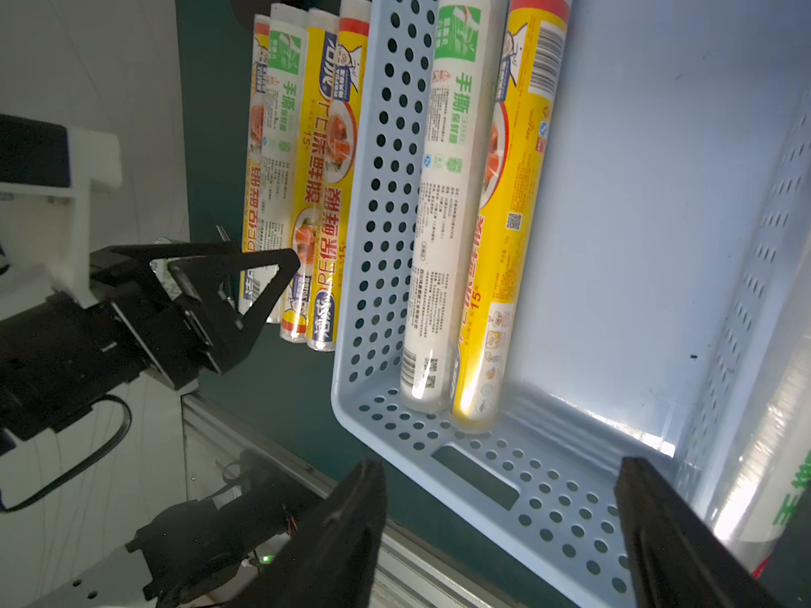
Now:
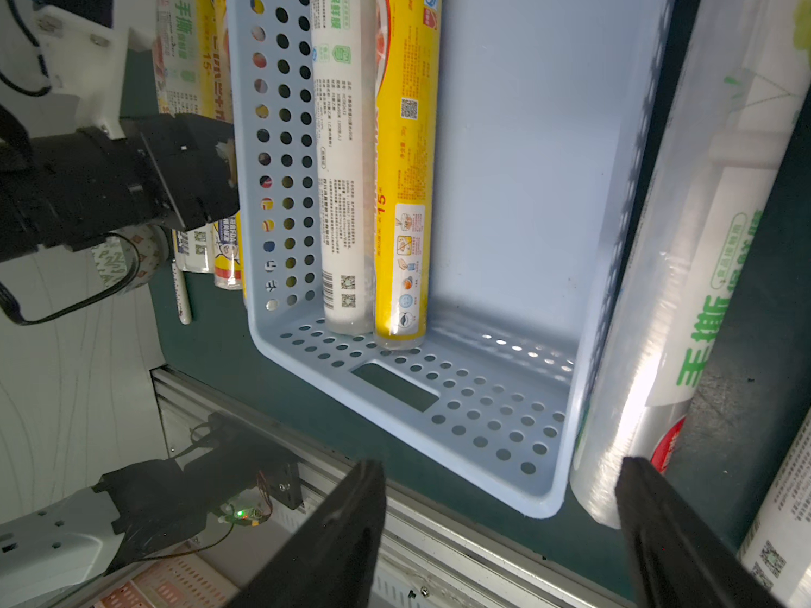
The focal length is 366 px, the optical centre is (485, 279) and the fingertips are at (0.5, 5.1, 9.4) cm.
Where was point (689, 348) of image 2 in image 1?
[788, 494]
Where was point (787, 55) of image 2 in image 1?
out of view
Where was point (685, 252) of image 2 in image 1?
[791, 409]
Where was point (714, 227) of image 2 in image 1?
out of view
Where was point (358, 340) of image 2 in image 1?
[432, 417]
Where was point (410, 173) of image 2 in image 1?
[507, 276]
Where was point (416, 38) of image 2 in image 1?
[528, 162]
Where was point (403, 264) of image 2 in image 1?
[489, 356]
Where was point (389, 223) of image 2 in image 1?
[481, 318]
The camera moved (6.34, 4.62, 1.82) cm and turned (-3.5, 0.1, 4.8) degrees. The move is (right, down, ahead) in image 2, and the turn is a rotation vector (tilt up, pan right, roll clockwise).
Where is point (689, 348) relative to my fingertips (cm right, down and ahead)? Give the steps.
Same point in image 1: (788, 494)
Lens distortion: small
With the camera's turn undone = (788, 494) rotated by (3.5, -0.1, -4.8) degrees = (793, 440)
Shift in x = 793 - 689 = 104 px
Pixels from centre = 793 - 485 = 308 px
Depth = (focal length * move right - pixels from centre * move ahead) / shift = (366 * 6.34 - 308 * 1.82) / 104 = (2320.44 - 560.56) / 104 = 1759.88 / 104 = 16.9 cm
Right of the camera ≈ 9.4 cm
Down from the camera ≈ 3.0 cm
Offset = (right, down, depth) - fingertips = (9.4, 3.0, 16.9) - (0.5, 5.1, 9.4) = (8.9, -2.1, 7.5) cm
Between the fingers? no
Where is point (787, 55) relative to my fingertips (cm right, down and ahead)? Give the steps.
Same point in image 1: out of view, so can't triangulate
Depth by eye ≈ 13.7 cm
Right of the camera ≈ 11.4 cm
Down from the camera ≈ -7.9 cm
Offset = (right, down, depth) - fingertips = (11.4, -7.9, 13.7) - (0.5, 5.1, 9.4) = (10.9, -13.0, 4.3) cm
Between the fingers? no
